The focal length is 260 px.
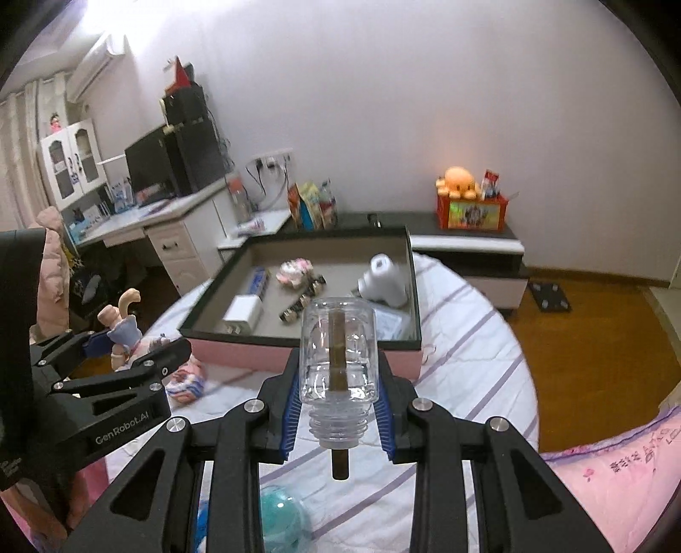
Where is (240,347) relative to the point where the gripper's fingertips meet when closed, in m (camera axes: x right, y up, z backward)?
(-0.104, -0.024, -0.139)

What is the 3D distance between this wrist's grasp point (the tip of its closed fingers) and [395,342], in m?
0.111

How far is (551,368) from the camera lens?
2.821 ft

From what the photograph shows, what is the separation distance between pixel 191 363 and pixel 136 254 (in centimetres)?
252.8

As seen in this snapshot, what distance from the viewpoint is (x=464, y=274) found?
104.4 cm

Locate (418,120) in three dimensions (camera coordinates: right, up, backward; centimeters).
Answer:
(39.4, 81.7, -100.9)

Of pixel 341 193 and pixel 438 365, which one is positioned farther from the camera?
pixel 341 193

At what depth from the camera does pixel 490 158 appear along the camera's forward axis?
1029mm

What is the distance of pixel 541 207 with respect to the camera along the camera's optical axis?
1.088 metres

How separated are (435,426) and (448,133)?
1348mm

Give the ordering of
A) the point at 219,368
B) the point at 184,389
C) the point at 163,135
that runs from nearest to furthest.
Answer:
1. the point at 184,389
2. the point at 219,368
3. the point at 163,135

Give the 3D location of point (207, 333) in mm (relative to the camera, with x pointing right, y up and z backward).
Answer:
(-144, -47, -270)

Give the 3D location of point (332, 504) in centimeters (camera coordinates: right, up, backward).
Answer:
(-0.2, -17.5, -16.4)

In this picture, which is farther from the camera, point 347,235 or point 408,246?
point 347,235

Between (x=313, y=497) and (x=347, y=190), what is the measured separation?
1.356m

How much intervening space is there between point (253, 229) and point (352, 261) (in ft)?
3.290

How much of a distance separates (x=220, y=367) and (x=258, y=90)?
1.378 metres

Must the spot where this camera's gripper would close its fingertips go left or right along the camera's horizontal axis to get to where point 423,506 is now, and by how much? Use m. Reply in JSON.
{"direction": "right", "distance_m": 0.018}

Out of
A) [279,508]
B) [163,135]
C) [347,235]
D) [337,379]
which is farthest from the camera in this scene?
[163,135]

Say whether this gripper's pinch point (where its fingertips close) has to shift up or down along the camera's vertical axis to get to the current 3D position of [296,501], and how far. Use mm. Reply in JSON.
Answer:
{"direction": "down", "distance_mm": 133}

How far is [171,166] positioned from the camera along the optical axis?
1029 millimetres

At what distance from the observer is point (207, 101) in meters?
1.073

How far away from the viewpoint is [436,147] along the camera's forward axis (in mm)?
1078

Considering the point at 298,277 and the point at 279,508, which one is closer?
the point at 279,508

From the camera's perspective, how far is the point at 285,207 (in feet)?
4.744

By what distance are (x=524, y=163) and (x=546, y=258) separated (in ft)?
2.105

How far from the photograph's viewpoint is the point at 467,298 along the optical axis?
32.8cm
